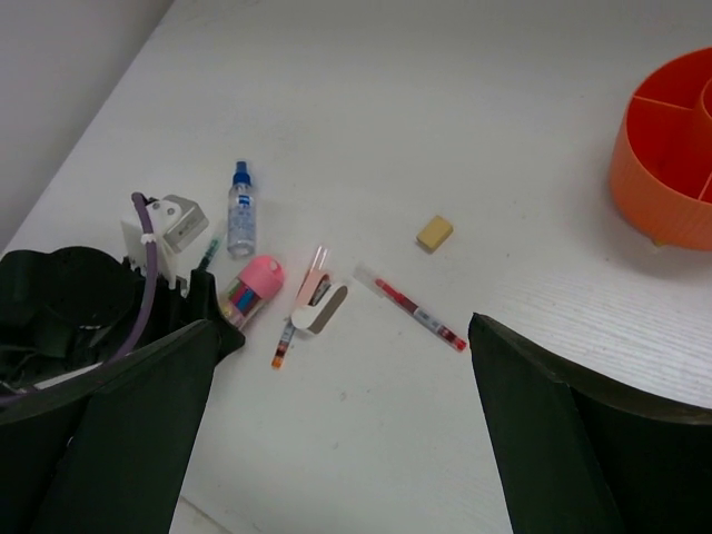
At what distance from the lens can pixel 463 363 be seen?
1.320 feet

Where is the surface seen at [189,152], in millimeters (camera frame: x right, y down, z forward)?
(-242, -168, 629)

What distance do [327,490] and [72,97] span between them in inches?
29.70

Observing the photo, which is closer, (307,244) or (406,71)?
(307,244)

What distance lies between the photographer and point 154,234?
349 millimetres

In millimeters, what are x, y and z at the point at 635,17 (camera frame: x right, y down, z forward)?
(307, -280, 481)

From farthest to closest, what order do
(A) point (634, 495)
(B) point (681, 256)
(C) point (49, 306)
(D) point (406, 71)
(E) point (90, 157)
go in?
(E) point (90, 157) > (D) point (406, 71) > (B) point (681, 256) > (C) point (49, 306) > (A) point (634, 495)

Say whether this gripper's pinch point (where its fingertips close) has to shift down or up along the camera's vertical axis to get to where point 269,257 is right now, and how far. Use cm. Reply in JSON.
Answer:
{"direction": "up", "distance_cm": 3.3}

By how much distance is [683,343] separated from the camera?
1.159 ft

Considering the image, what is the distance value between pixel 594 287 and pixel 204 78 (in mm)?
627

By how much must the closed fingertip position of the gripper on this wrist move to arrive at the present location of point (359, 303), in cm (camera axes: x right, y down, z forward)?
(0.7, 1.5, 30.8)

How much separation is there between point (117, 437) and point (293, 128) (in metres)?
0.542

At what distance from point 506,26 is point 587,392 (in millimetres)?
572

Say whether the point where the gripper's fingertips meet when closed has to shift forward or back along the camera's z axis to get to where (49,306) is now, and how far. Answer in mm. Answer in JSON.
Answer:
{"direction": "forward", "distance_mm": 109}

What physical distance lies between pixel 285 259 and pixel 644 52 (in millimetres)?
448

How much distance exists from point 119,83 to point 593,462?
895 millimetres

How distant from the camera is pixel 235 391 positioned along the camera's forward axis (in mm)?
466

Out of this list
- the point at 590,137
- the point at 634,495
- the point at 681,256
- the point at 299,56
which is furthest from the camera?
the point at 299,56

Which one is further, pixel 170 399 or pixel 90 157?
pixel 90 157

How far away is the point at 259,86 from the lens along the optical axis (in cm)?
63.5

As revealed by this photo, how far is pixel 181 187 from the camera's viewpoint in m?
0.608

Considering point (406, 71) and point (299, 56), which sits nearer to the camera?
point (406, 71)

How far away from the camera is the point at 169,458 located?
11.2 centimetres

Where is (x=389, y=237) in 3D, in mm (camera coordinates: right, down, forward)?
(34, -35, 475)

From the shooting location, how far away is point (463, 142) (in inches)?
19.30

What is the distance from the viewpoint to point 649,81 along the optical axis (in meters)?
0.346

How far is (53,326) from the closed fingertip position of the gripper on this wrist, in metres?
0.220
